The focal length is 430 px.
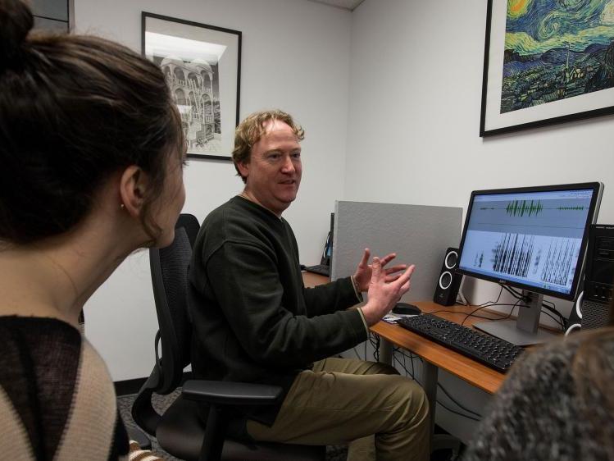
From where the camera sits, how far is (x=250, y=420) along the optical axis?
1118 millimetres

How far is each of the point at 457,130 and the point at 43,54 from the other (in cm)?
178

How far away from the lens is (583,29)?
1438 mm

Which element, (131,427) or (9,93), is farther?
(131,427)

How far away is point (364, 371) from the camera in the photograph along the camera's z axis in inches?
59.7

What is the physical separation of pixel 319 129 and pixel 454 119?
107 centimetres

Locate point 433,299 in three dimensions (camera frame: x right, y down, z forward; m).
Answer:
(0.56, 0.30, 1.86)

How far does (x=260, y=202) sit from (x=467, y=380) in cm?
86

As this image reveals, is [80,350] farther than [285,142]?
No

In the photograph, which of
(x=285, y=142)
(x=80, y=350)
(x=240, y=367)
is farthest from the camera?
(x=285, y=142)

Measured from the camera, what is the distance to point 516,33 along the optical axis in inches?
66.0

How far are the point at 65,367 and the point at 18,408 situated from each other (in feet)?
0.19

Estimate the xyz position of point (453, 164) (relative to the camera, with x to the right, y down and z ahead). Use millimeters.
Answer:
(698, -314, 2007)

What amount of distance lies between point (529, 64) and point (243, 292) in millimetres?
1393

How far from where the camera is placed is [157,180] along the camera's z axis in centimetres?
71

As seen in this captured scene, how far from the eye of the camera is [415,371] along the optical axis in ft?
7.55

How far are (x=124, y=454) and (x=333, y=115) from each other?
102 inches

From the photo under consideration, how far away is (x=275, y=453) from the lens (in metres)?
1.09

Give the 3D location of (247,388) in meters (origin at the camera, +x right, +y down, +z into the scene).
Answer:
(-0.14, 0.38, 1.04)

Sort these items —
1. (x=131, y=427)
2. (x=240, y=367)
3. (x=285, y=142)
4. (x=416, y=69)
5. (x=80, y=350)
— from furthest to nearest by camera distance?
(x=416, y=69), (x=131, y=427), (x=285, y=142), (x=240, y=367), (x=80, y=350)

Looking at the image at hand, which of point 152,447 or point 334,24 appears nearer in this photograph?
point 152,447

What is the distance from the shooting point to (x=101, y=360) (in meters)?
0.55

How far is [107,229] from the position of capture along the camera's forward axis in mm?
665
